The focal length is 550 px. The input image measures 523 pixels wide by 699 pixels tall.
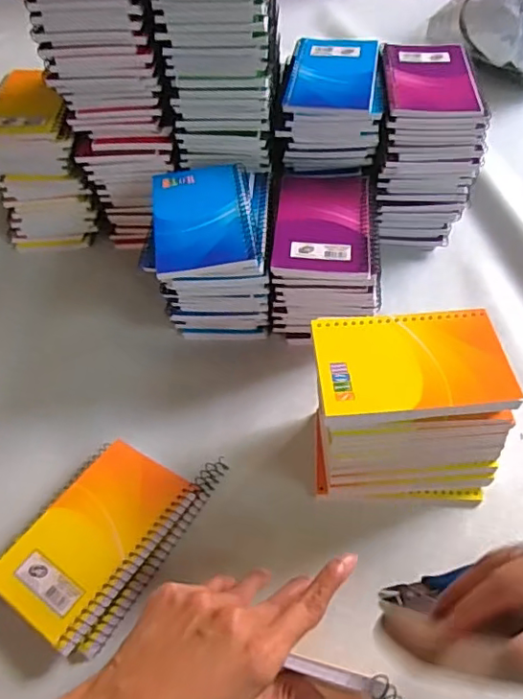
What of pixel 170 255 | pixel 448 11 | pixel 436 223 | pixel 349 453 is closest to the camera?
pixel 349 453

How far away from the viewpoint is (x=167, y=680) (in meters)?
0.28

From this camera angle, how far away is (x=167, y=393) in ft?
1.74

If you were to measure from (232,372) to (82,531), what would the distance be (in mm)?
193

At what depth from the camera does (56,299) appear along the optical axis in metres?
0.58

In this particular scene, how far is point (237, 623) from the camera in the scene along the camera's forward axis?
292mm

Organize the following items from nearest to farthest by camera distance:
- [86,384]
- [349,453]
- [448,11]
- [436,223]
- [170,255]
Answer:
1. [349,453]
2. [170,255]
3. [86,384]
4. [436,223]
5. [448,11]

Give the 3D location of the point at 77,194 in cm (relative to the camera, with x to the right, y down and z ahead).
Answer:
(-20.4, -17.3, 61.4)

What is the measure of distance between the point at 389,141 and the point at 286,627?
16.35 inches

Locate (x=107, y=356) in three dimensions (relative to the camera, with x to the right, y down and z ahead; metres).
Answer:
(-0.148, 0.006, 0.544)

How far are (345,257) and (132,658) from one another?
31.7 centimetres

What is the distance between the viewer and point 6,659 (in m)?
0.39

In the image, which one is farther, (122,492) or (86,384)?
(86,384)

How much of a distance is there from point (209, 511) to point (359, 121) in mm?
368

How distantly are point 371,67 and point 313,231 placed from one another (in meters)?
0.19

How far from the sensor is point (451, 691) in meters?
0.35

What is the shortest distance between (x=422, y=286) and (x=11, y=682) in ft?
1.59

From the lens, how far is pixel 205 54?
0.47 m

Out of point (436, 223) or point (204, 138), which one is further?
point (436, 223)

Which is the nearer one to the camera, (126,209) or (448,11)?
(126,209)

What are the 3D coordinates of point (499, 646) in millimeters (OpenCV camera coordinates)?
(103, 128, 242)

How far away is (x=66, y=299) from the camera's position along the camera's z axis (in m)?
0.59

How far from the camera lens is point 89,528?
418mm
